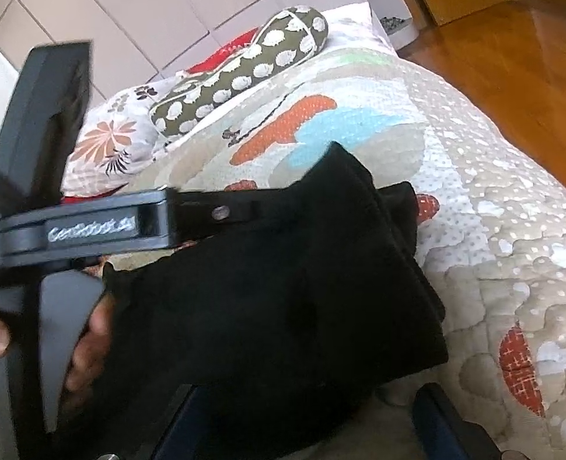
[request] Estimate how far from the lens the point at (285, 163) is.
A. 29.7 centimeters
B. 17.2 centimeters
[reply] A
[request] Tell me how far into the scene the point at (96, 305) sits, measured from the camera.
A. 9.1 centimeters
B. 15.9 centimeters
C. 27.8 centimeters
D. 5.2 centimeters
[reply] B
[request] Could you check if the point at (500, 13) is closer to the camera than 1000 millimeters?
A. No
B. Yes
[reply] A
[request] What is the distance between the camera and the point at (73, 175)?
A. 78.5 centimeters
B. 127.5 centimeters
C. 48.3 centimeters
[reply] A
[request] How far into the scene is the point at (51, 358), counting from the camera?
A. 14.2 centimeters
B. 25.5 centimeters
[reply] A
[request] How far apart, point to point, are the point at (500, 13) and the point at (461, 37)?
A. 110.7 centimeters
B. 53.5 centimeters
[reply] B
